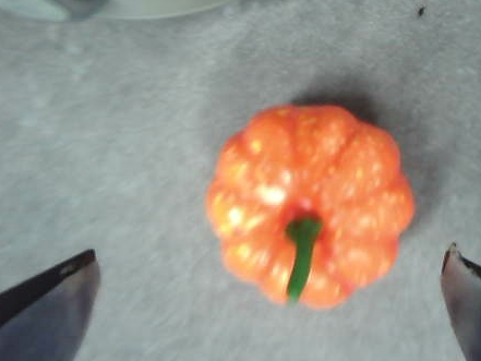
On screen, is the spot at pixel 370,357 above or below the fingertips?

below

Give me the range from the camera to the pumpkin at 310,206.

approximately 182mm

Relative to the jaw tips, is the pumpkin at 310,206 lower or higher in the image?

higher

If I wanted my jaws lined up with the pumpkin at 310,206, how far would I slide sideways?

right: 14mm

